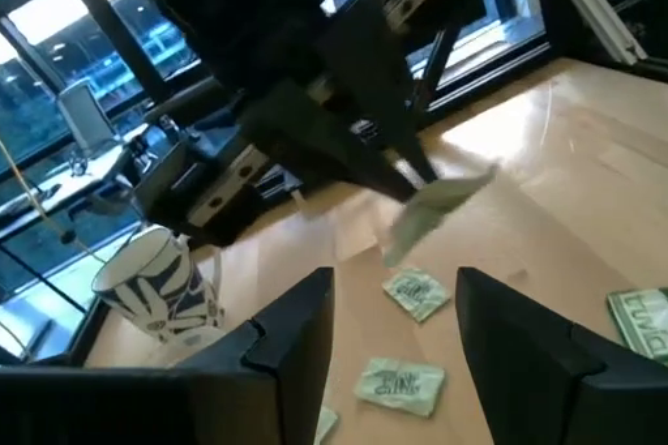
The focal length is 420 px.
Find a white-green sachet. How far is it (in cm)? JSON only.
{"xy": [399, 385], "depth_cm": 28.9}
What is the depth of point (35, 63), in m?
2.833
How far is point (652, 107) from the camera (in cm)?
39.9
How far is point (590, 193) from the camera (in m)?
0.348
